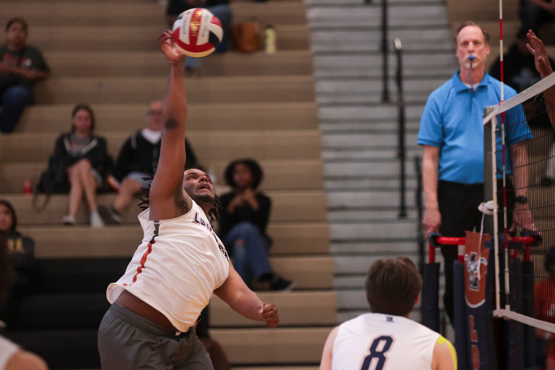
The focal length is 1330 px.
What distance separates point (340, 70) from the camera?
1816 cm

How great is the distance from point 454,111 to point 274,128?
818cm

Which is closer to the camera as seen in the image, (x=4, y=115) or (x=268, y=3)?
(x=4, y=115)

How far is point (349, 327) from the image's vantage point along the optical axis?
5551 mm

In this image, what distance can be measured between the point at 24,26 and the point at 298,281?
5581 mm

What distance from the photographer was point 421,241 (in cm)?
1191

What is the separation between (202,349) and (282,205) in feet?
27.9

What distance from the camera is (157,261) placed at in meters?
5.91

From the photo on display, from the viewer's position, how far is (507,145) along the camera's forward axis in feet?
27.0

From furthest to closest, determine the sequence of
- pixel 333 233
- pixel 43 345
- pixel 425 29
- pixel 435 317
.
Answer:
pixel 425 29 → pixel 333 233 → pixel 43 345 → pixel 435 317

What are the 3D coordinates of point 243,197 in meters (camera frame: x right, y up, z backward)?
(-0.34, -0.12, -13.47)

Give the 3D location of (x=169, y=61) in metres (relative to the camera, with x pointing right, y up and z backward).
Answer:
(-0.48, 0.56, -6.01)

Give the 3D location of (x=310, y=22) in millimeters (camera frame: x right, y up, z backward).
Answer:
(473, 2350, -19359)

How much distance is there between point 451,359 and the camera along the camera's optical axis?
5.43m

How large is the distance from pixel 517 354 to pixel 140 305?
8.67ft

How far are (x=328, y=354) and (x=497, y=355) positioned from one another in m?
2.53

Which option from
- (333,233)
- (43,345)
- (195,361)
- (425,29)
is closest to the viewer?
(195,361)

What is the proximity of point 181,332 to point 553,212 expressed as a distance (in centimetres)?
795

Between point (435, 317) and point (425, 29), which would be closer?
point (435, 317)

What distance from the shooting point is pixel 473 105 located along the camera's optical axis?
28.4ft

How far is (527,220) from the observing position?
8047 millimetres

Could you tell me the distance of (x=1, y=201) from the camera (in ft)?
42.0
